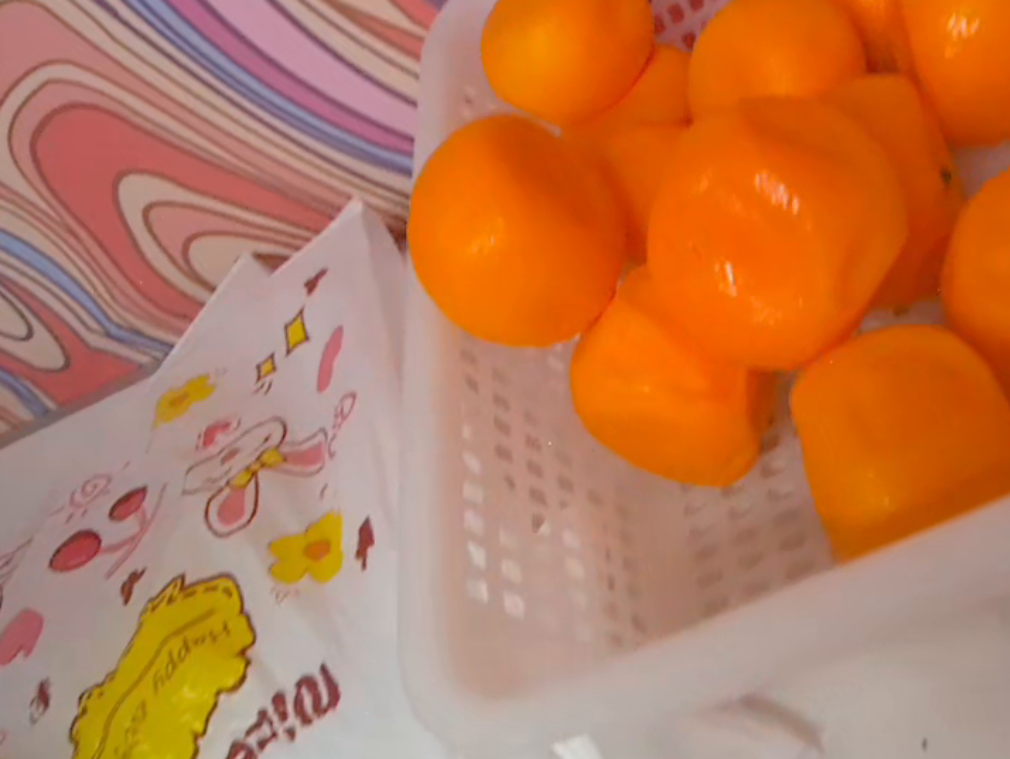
which one is more distant the plastic bags or the white perforated basket
It would be the plastic bags.

Tell me if one of the oranges would slide into a 3 cm opening without touching the sides. Yes or no?
No.

